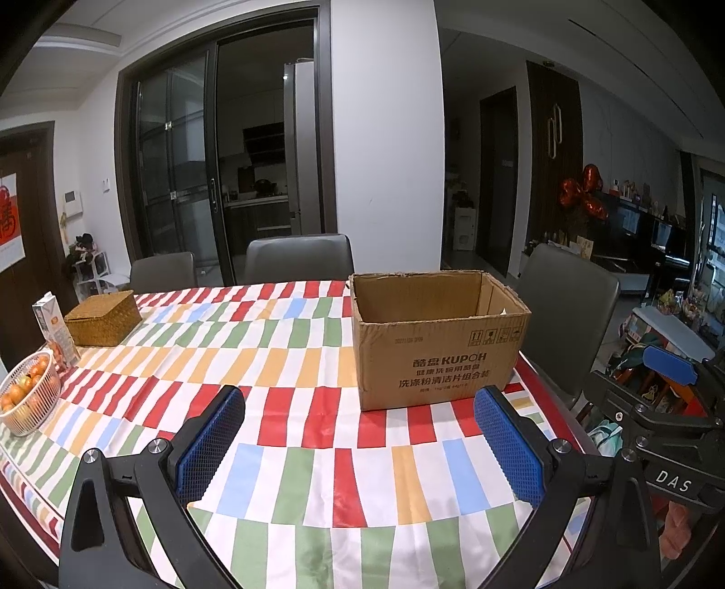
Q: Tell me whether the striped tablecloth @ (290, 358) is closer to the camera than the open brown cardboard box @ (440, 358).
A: No
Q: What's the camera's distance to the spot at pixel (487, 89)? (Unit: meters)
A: The depth is 2.329 m.
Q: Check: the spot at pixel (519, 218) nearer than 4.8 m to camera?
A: Yes
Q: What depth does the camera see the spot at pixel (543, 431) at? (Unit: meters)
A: 0.310 m from the camera.
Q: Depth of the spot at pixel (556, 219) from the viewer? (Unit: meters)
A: Around 2.096 m.
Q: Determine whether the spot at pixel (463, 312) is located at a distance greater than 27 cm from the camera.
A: Yes
